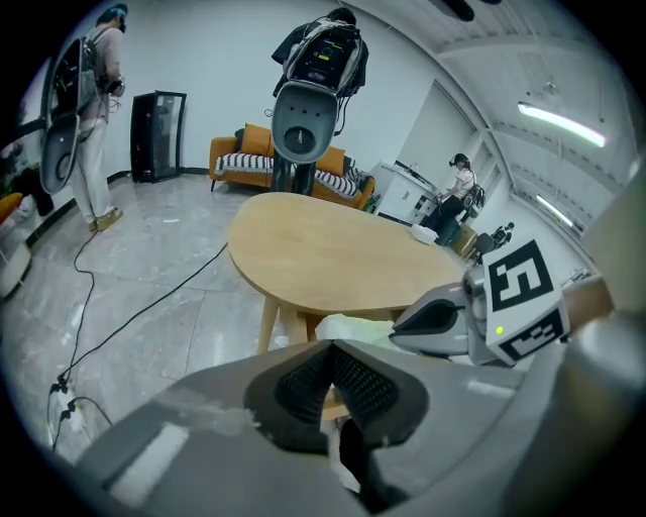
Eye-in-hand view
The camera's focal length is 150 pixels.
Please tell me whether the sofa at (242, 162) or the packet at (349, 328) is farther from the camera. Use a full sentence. As for the sofa at (242, 162) and the packet at (349, 328), the farther away is the sofa.
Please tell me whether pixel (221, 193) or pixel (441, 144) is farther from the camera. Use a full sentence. As for pixel (221, 193) and pixel (441, 144), the farther away is pixel (441, 144).
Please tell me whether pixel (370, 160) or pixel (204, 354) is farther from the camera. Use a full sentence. As for pixel (370, 160) and pixel (204, 354), the farther away is pixel (370, 160).
